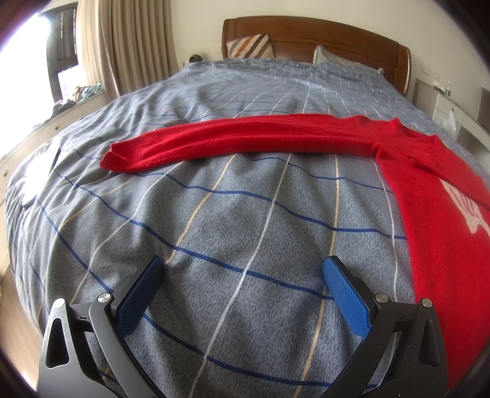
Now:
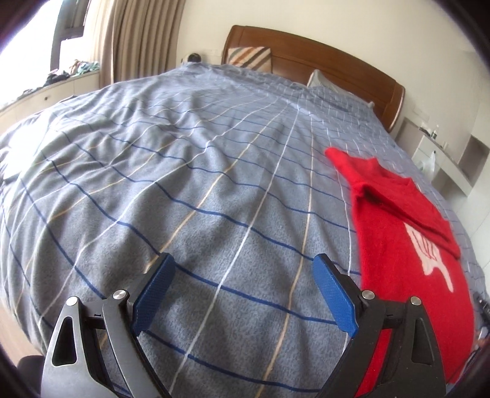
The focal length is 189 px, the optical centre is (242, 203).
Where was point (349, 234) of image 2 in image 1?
[386, 194]
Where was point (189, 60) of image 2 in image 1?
[190, 61]
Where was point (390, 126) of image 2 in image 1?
[405, 90]
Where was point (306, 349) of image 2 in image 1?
[352, 337]
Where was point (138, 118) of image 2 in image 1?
[146, 121]
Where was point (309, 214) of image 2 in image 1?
[338, 180]
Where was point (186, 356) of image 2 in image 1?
[205, 358]
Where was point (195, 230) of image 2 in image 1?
[211, 213]
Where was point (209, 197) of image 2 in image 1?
[224, 177]
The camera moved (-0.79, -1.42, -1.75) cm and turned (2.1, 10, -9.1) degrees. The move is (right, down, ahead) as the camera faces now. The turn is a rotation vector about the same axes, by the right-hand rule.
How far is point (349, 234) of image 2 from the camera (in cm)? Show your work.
In image 1: (386, 194)
Lens distortion: too large to triangulate
Depth ~ 16.9 cm
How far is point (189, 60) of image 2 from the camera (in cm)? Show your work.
In image 1: (190, 61)
Lens distortion: too large to triangulate
Depth ~ 146.0 cm
